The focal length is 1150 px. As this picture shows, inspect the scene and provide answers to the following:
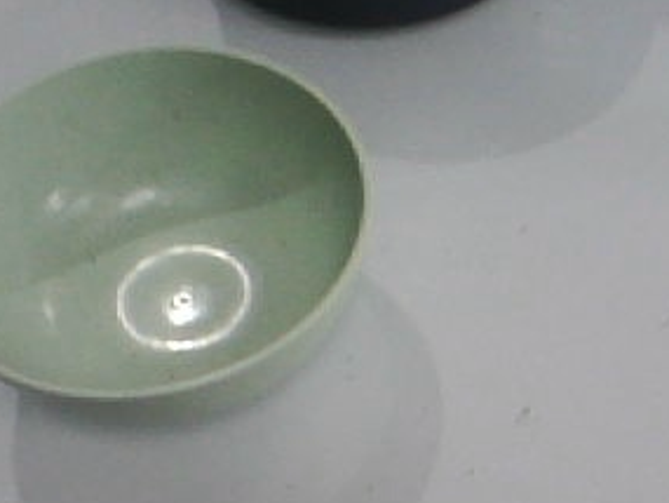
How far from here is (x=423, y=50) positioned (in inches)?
18.46

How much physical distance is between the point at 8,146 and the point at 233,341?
3.79 inches

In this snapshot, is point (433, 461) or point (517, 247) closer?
point (433, 461)

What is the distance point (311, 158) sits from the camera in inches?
15.58

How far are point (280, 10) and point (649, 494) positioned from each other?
24.5cm

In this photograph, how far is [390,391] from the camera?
0.379 m

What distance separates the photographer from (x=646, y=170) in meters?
0.424

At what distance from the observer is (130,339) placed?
15.77 inches

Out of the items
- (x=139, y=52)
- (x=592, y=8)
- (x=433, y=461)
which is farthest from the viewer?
(x=592, y=8)

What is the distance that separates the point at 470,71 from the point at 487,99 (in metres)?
0.016

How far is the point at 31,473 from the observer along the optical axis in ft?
1.225

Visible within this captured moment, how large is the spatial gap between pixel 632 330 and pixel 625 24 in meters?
0.146

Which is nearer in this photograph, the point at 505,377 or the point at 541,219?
the point at 505,377

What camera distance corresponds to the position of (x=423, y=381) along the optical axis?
0.380 m

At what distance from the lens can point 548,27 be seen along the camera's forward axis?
0.471 metres

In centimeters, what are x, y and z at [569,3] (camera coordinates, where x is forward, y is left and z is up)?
(47.8, -9.7, 10.2)

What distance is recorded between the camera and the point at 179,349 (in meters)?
0.397

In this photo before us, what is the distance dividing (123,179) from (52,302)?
5.2 centimetres

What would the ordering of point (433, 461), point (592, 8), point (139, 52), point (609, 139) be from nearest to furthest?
point (433, 461), point (139, 52), point (609, 139), point (592, 8)

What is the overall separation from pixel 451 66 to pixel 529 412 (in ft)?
0.514

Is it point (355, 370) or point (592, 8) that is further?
point (592, 8)

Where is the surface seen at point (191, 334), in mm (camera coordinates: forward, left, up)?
(400, 48, -29)

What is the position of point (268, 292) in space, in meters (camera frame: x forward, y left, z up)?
(0.407, 0.023, -0.014)
